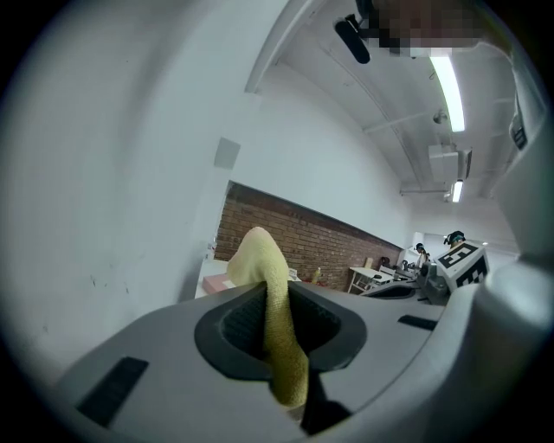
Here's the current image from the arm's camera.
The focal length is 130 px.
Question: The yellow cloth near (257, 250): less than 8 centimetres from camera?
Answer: no

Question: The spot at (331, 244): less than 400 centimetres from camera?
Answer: yes

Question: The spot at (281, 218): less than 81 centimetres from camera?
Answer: no

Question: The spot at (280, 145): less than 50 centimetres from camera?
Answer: no

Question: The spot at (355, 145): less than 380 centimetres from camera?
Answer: yes

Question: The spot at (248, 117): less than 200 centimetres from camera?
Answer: yes

